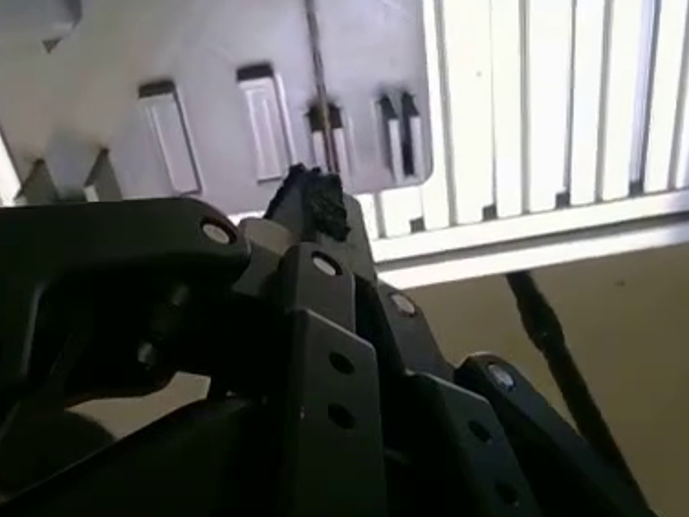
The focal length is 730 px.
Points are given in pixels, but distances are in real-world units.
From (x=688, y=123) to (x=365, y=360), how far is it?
13.50 inches

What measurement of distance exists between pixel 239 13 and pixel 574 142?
0.601ft

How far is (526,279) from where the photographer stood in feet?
2.680

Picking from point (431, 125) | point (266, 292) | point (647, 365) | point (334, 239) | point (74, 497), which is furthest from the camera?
point (647, 365)

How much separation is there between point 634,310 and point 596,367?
5.57 inches

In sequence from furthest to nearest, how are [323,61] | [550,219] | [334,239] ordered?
[550,219] → [323,61] → [334,239]

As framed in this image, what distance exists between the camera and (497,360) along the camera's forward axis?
12.1 cm

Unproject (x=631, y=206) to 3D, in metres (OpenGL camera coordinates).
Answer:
(0.156, 0.029, -0.405)

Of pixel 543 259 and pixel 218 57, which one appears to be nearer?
pixel 218 57

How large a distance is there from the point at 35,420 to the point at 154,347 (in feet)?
0.082

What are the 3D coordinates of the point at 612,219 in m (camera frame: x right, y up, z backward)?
(0.148, 0.022, -0.409)

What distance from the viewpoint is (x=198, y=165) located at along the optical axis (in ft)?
1.174

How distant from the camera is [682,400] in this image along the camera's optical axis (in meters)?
1.527

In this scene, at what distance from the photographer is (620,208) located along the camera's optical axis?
15.92 inches

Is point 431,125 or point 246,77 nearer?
point 246,77

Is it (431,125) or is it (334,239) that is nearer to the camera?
(334,239)

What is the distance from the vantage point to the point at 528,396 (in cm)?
11.5

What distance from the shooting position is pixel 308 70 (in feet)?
1.110

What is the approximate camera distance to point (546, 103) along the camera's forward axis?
368 mm

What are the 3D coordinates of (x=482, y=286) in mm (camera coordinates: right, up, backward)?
(257, -53, -1382)

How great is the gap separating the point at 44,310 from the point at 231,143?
0.278 metres

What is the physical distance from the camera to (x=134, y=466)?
0.071 meters

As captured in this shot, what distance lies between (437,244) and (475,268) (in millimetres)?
28
